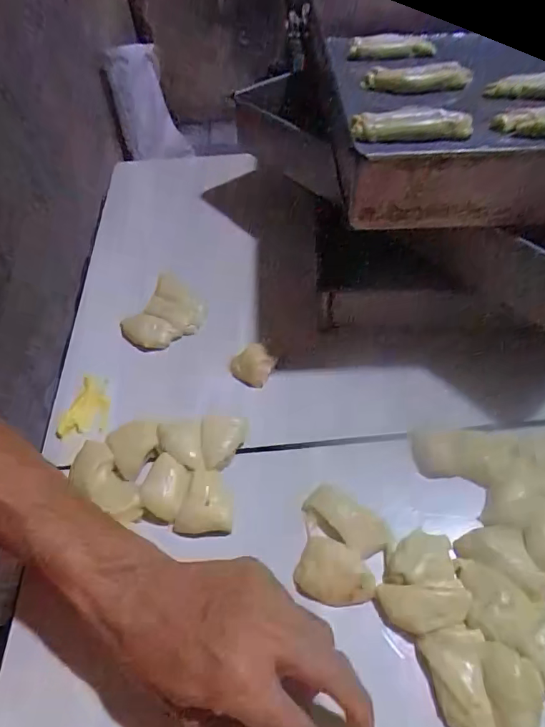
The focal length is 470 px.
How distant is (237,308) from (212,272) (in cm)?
6.4

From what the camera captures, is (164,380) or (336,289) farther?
(164,380)

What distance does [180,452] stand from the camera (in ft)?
1.187

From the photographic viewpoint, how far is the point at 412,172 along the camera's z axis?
1.028ft

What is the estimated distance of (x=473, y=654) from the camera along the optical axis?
0.267m

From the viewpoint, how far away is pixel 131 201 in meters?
0.389

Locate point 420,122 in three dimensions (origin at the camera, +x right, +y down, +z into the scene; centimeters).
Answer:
(14.3, -23.4, 45.1)

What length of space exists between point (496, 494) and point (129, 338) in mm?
342

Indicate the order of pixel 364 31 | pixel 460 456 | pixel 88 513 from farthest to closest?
pixel 364 31
pixel 460 456
pixel 88 513

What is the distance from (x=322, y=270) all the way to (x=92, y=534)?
283 mm

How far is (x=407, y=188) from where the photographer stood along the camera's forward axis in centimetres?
32.3

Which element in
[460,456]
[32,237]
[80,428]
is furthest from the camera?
[32,237]

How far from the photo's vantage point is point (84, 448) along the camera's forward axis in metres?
0.369

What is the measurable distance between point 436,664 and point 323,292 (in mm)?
297

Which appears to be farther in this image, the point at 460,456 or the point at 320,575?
the point at 460,456

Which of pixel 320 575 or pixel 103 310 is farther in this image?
pixel 103 310

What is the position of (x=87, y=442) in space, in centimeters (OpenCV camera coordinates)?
(-14.8, 6.3, 37.2)

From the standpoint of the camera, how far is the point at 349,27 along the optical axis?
1.648 ft

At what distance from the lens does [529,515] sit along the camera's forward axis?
12.54 inches

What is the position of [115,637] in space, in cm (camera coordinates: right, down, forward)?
(-8.2, 14.3, 24.3)

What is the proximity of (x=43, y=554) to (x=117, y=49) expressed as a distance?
10.08 inches

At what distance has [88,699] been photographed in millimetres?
273

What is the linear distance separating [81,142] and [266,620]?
0.336 metres
